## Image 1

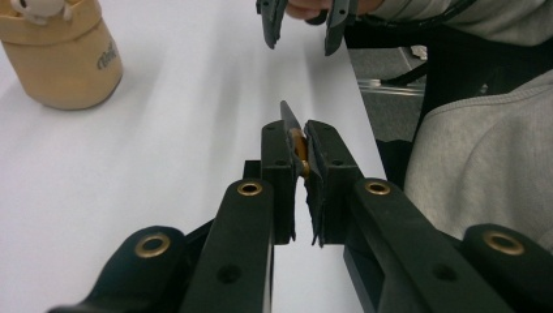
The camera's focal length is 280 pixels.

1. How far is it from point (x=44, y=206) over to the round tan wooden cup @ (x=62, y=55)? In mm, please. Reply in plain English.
The distance of point (x=44, y=206) from the round tan wooden cup @ (x=62, y=55) is about 113 mm.
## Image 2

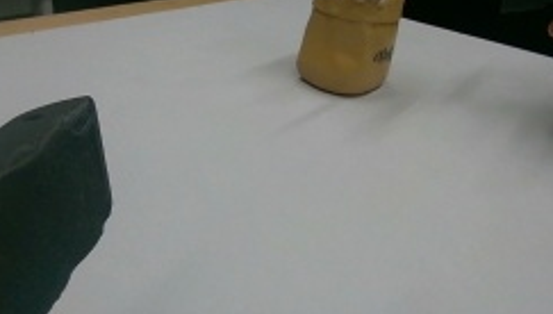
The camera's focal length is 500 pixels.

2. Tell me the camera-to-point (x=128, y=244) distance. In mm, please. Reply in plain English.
The depth of point (x=128, y=244) is 221 mm.
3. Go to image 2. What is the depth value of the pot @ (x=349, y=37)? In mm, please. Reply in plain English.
The camera sees the pot @ (x=349, y=37) at a depth of 368 mm.
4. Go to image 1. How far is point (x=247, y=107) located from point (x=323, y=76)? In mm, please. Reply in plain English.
Going straight from point (x=247, y=107) to point (x=323, y=76) covers 96 mm.
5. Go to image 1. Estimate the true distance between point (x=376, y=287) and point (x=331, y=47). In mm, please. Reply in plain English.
Point (x=331, y=47) lies at a distance from point (x=376, y=287) of about 125 mm.
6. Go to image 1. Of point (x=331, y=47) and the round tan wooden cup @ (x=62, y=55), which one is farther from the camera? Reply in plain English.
Seen from the camera, of the round tan wooden cup @ (x=62, y=55) and point (x=331, y=47) the further one is the round tan wooden cup @ (x=62, y=55).
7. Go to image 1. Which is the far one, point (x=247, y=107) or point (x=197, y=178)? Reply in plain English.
Of point (x=247, y=107) and point (x=197, y=178), the more distant from the viewpoint is point (x=247, y=107).
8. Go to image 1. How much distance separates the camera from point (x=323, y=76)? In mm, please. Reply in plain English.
Point (x=323, y=76) lies at roughly 306 mm from the camera.
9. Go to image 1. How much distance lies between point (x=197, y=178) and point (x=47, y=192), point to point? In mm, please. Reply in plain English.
As the crow flies, point (x=197, y=178) to point (x=47, y=192) is 103 mm.
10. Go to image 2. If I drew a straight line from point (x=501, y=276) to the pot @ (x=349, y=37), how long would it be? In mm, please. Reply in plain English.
The pot @ (x=349, y=37) lies at a distance from point (x=501, y=276) of about 210 mm.
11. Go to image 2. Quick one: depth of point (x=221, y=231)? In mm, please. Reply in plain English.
From the lens, point (x=221, y=231) is about 236 mm away.
